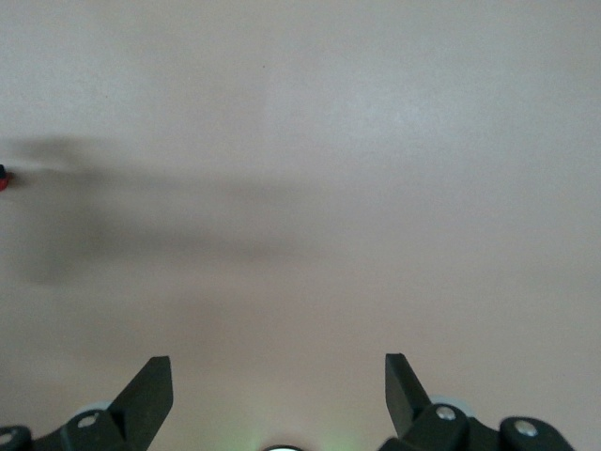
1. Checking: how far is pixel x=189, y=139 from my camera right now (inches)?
About 22.4 inches.
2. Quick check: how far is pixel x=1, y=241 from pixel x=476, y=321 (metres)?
About 0.833 metres.
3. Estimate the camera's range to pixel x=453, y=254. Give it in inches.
About 23.2 inches.
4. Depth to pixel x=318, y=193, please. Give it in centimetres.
About 57.8 centimetres.
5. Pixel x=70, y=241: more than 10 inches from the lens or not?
Yes.
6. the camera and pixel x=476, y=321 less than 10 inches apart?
No.
